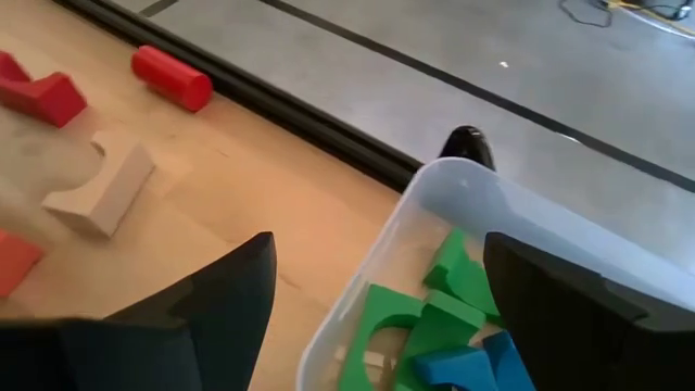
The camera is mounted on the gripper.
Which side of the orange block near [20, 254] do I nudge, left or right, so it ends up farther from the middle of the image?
right
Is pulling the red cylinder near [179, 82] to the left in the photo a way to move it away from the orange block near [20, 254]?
no
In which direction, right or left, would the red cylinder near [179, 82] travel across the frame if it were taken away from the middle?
left
